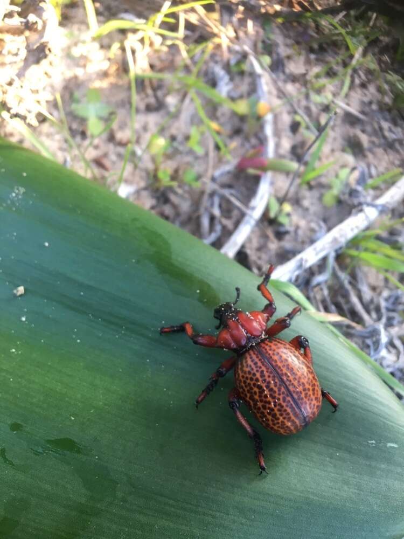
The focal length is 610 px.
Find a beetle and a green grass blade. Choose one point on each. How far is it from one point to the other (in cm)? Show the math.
Beetle: pixel (263, 368), depth ≈ 16.4 cm
Green grass blade: pixel (193, 85), depth ≈ 24.3 cm
Offset in the image plane ≈ 10.1 cm
Depth offset = 24.3 − 16.4 = 7.9 cm
Distance = √(offset in the image plane² + depth offset²) = √(10.1² + 7.9²) = 12.8 cm
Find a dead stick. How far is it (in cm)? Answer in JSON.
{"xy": [264, 180], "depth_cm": 24.3}
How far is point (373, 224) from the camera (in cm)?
24.7
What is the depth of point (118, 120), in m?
0.242
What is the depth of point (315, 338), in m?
0.166
